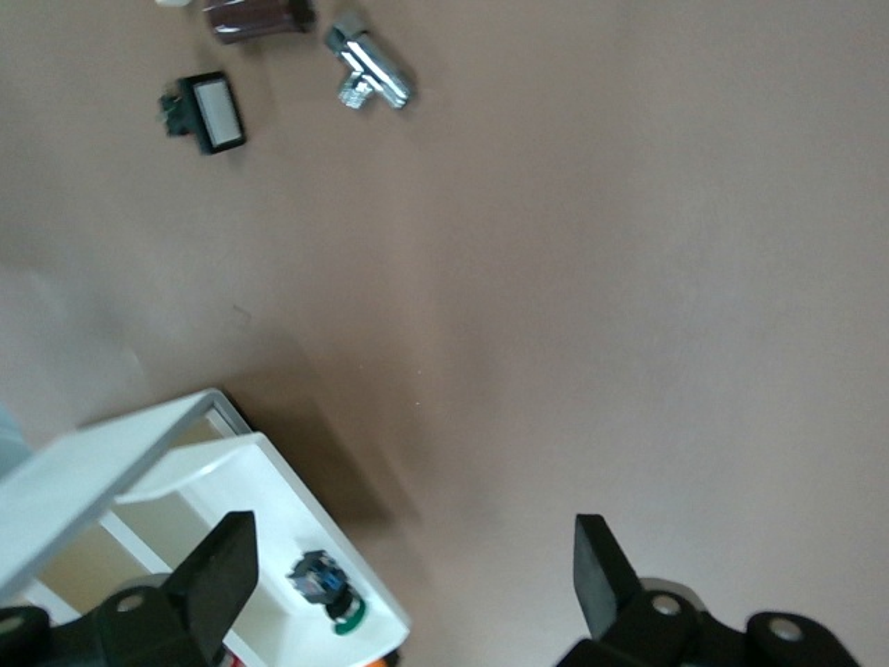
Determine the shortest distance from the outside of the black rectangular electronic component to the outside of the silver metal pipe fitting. approximately 3.8 in
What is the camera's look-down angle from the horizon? approximately 51 degrees
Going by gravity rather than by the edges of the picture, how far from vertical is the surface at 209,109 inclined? approximately 15 degrees
